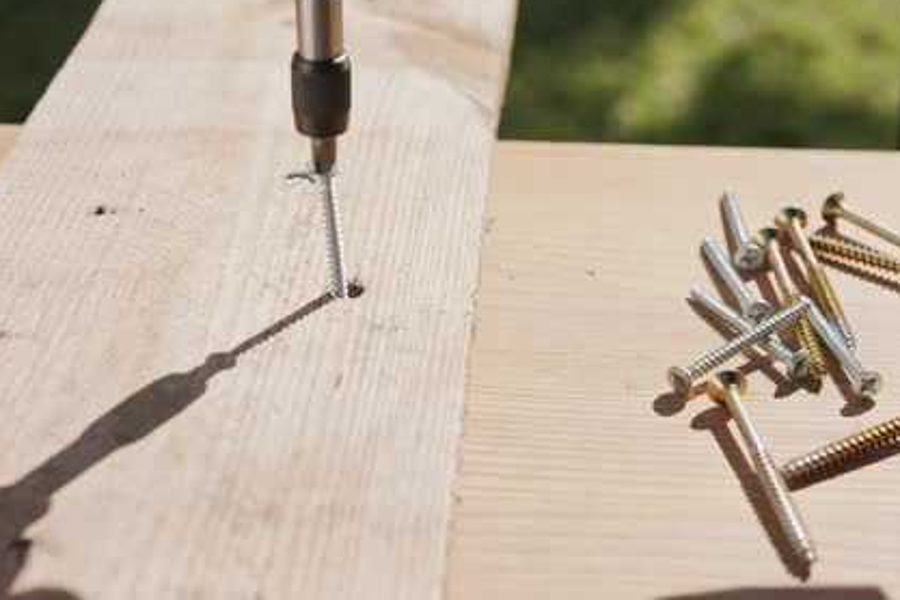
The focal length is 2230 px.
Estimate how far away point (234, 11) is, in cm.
66.5
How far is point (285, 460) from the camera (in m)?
0.48
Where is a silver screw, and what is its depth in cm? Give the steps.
Pixel: (762, 465)
Endpoints: (719, 372), (810, 564)
Apparent size = sqrt((810 - 719)**2 + (564 - 372)**2) = 212 px
Actual size ~ 4.8 cm
Distance from the camera = focal length * actual size / apparent size = 2230 * 4.8 / 212 = 50.5 cm
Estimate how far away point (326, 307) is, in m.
0.53
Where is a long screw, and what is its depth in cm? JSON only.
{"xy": [894, 428], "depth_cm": 52.4}
